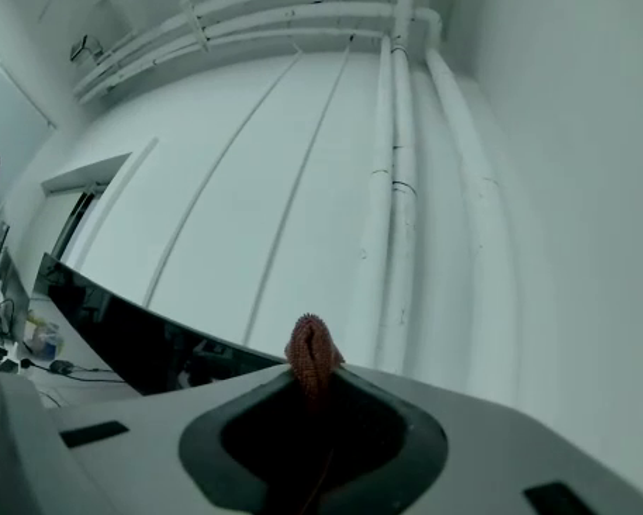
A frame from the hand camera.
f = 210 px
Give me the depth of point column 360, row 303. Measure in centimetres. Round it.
About 29 cm.
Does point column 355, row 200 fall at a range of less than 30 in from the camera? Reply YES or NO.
YES
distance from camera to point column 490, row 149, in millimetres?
Roughly 485 mm.
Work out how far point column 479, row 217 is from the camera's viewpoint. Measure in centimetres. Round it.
Roughly 33 cm.
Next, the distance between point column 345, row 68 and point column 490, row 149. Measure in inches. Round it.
About 32 in.
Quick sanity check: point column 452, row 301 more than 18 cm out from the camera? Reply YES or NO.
YES
